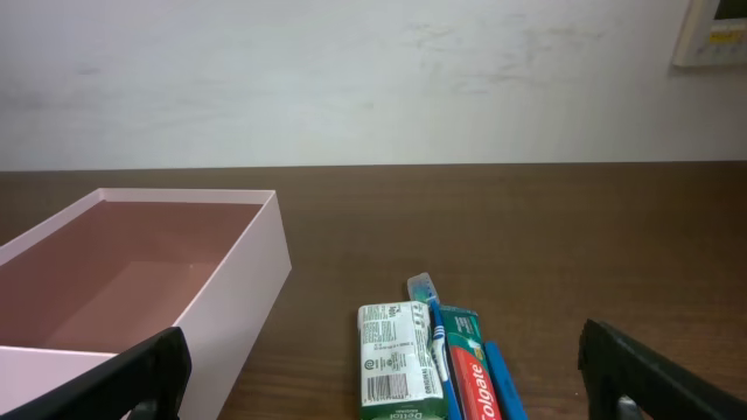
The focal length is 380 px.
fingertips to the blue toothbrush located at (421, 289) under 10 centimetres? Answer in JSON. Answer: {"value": false}
